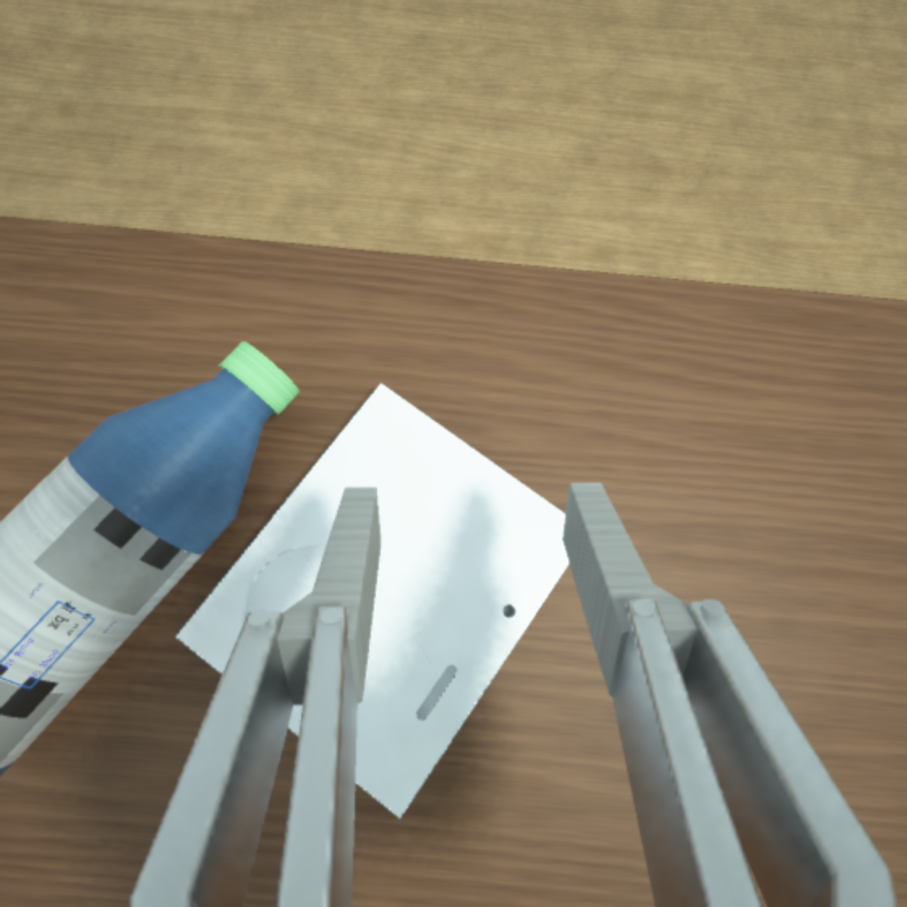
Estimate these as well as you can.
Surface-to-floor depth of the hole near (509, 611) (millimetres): 9
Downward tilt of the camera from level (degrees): 76
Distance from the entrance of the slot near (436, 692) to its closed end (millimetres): 4
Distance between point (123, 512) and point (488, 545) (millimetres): 137
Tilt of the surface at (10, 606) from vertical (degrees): 78
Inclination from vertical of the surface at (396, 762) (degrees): 90
